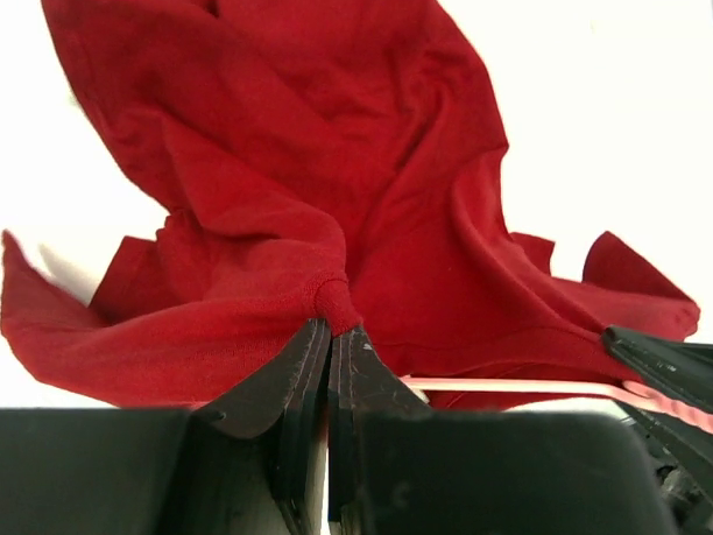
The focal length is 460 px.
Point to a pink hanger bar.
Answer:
[506, 387]

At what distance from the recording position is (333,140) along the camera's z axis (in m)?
0.395

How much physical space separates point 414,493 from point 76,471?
2.4 centimetres

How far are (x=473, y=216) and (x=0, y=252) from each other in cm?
38.2

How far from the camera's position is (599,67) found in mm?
494

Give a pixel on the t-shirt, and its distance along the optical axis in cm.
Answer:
(274, 167), 37.7 cm

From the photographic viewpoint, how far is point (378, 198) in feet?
1.336

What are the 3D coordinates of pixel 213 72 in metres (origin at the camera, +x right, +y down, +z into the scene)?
(-0.109, -0.149, 0.349)

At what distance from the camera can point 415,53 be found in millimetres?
414

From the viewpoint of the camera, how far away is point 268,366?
0.324 feet

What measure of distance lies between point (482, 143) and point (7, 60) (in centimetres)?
39.4

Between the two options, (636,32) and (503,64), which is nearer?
(503,64)

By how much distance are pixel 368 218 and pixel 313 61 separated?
141 millimetres

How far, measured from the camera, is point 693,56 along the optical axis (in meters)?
0.531

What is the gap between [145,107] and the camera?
0.352 m

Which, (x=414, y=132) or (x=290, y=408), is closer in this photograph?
(x=290, y=408)

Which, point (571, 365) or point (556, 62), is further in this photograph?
point (556, 62)

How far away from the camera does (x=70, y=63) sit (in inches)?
12.91

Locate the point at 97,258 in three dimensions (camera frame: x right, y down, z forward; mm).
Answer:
(-209, -8, 362)
